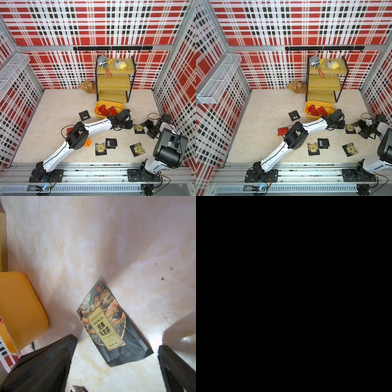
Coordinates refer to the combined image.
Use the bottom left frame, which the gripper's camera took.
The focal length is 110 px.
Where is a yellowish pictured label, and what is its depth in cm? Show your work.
Position in the image: (107, 325)
Endpoints: (92, 311), (116, 347)
Apparent size = sqrt((116 - 92)**2 + (347 - 311)**2) = 43 px
Real size ~ 5.3 cm
Distance from the camera = focal length * real size / apparent size = 110 * 5.3 / 43 = 13.6 cm
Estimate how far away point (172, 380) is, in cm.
8.3
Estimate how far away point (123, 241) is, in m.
0.09
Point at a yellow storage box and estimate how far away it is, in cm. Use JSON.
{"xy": [11, 305], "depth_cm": 18.6}
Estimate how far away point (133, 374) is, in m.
0.14
